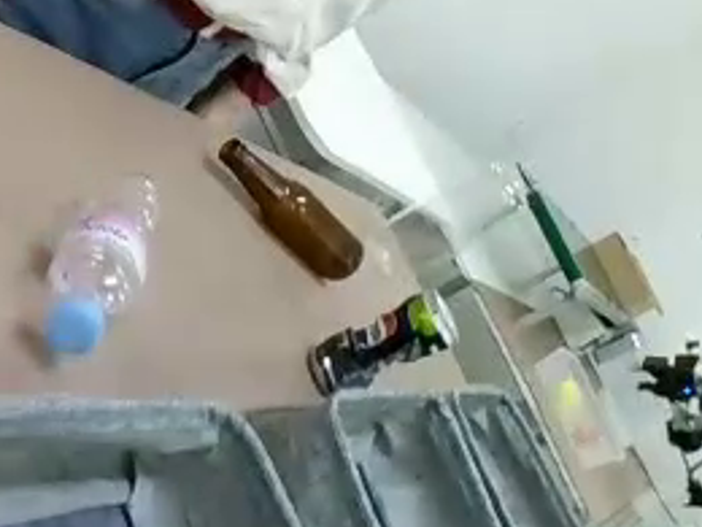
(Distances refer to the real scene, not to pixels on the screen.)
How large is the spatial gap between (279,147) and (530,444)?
1.833 feet

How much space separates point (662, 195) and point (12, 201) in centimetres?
345.3

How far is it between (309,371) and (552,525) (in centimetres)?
40.7

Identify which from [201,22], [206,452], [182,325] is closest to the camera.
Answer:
[206,452]

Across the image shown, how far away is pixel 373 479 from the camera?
81.1cm

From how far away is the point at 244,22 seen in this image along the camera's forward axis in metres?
0.857

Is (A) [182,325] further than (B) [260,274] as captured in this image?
No

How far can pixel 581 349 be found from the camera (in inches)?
105.52

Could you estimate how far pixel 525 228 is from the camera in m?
2.472

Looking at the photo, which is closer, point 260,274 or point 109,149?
point 109,149

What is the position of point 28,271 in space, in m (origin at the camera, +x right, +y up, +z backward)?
(-0.195, -0.002, -0.572)

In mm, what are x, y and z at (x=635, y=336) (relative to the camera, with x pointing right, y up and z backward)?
(852, -207, -2842)

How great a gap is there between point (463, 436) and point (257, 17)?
0.410m

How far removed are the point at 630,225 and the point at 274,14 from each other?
10.334 ft

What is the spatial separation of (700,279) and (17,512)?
3497 mm

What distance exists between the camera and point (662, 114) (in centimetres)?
377.2

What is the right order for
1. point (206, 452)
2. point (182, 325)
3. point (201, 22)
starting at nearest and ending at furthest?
point (206, 452) → point (182, 325) → point (201, 22)

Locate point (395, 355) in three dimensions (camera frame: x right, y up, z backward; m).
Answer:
(0.039, -0.080, -0.855)

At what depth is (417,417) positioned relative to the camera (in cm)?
82.3

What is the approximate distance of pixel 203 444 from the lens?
20.62 inches

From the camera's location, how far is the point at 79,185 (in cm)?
68.4

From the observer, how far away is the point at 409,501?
0.816 m
